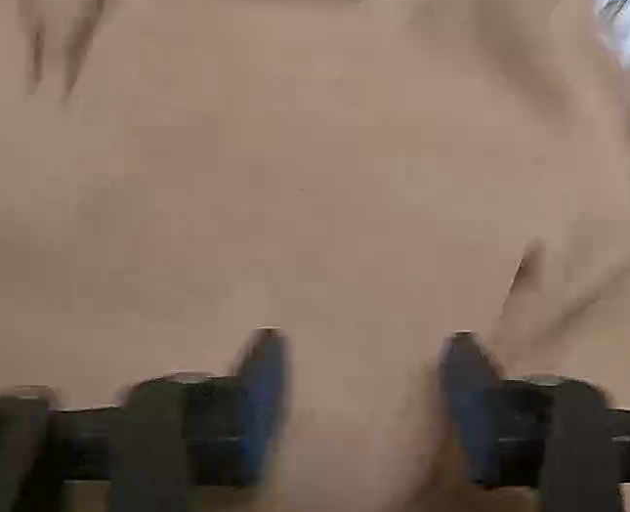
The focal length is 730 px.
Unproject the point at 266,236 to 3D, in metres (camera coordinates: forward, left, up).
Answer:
(0.253, 0.017, 0.006)

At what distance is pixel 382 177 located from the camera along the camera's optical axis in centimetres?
27.3

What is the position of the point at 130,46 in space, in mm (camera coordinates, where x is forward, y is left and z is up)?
(351, 95, 104)

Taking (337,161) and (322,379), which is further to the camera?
(337,161)

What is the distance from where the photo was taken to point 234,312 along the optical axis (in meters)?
0.225

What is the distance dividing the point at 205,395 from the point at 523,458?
4.4 cm

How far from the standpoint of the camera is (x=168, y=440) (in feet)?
0.268

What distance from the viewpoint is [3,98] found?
1.014 ft

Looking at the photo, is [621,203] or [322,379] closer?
[322,379]

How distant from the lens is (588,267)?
0.210 metres

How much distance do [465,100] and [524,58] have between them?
3.4 cm

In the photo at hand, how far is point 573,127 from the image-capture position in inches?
10.38

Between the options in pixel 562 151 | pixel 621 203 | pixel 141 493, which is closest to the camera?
pixel 141 493

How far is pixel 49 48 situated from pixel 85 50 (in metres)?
0.024

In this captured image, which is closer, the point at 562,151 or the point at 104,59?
the point at 562,151

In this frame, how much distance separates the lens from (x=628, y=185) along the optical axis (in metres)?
0.229

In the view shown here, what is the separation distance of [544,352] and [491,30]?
0.180 meters

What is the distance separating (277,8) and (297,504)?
0.882ft

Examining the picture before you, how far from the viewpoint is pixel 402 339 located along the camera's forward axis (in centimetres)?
20.8

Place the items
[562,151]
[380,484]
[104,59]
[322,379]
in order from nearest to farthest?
[380,484], [322,379], [562,151], [104,59]

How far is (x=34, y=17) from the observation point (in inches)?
14.73

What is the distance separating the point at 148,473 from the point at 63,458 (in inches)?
0.70

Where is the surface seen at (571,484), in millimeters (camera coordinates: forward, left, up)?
(71, -26, -25)
